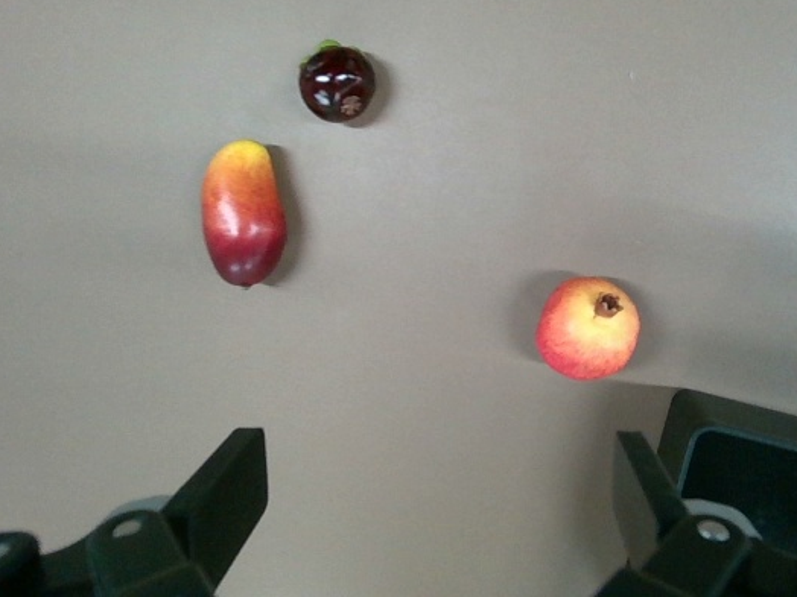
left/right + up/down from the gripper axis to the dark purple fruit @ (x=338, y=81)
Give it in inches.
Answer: The sideways and vertical offset from the gripper's axis to the dark purple fruit @ (x=338, y=81) is 3.8 in left and 6.2 in up.
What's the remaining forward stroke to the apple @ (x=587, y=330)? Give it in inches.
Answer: Only counting the approach direction, the apple @ (x=587, y=330) is forward of the fingertip plane by 10.1 in.
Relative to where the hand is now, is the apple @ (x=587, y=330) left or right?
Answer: In the photo, the apple @ (x=587, y=330) is found to the right of the gripper.
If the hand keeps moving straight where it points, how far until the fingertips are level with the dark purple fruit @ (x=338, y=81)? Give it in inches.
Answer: In the gripper's forward direction, the gap from the tips to the dark purple fruit @ (x=338, y=81) measures 12.0 in.
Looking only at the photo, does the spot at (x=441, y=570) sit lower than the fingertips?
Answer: Yes.
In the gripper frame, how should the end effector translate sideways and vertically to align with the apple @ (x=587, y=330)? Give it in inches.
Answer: To line the gripper up with the apple @ (x=587, y=330) in its own frame, it should move 3.5 in right and 1.0 in down.
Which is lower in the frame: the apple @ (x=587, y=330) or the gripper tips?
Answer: In the frame, the gripper tips appear lower than the apple @ (x=587, y=330).
